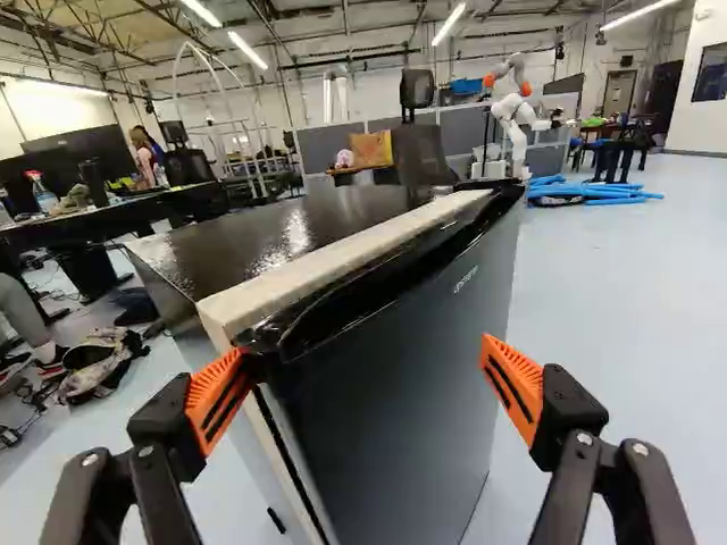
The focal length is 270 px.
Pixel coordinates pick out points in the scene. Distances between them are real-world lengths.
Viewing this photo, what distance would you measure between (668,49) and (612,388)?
33.238 ft

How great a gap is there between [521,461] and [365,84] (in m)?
8.676

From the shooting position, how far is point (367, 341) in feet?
0.669

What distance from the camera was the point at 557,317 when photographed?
4.537 feet

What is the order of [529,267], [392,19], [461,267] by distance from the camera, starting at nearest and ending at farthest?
[461,267] < [529,267] < [392,19]

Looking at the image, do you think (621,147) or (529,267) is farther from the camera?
(621,147)

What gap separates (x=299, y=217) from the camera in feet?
1.271

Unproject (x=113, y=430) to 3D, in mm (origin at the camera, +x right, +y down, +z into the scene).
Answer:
(-1068, 602, 1079)

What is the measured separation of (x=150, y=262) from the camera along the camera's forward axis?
28.0 centimetres

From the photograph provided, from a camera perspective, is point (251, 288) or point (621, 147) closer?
point (251, 288)

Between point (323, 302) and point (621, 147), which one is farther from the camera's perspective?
point (621, 147)

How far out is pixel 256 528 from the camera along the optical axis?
0.728 m

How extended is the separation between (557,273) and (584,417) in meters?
2.043

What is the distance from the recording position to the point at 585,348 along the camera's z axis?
3.837 feet

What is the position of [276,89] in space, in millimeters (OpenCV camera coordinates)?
(-2520, -5009, 6916)

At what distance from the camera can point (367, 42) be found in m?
6.716

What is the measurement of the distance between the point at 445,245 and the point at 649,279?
207.3cm

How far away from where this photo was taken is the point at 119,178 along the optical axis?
5.619 feet

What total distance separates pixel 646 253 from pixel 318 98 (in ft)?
25.310

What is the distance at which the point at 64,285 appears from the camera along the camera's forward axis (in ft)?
9.402

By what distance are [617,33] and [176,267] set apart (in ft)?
36.429

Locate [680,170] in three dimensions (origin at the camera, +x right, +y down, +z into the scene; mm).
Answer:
(5228, -1929, 4442)

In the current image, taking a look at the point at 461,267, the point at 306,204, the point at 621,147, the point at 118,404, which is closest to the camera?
the point at 461,267
